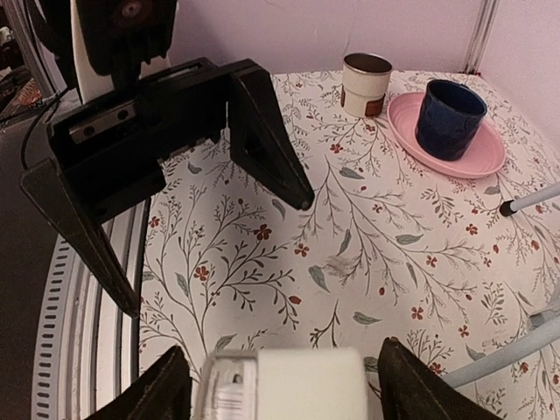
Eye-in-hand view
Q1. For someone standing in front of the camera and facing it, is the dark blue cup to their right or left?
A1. left

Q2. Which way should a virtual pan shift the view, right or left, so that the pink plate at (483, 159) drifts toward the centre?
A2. right

